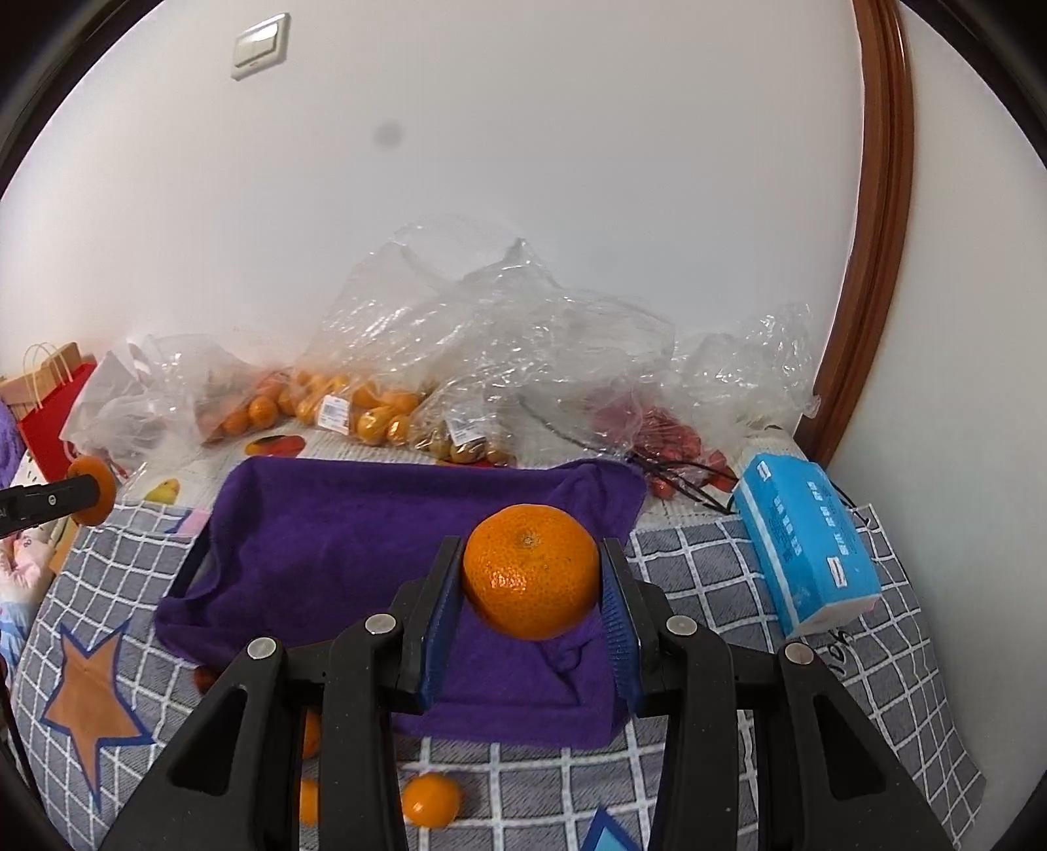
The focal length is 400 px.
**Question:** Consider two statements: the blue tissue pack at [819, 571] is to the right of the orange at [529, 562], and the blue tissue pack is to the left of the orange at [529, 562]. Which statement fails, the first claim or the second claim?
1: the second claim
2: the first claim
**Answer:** 1

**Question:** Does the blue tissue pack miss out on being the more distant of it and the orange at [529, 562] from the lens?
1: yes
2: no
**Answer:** 2

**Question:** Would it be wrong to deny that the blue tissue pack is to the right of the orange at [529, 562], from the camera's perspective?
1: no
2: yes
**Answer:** 2

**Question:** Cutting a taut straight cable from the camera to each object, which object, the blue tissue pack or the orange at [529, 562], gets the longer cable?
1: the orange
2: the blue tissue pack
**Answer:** 2

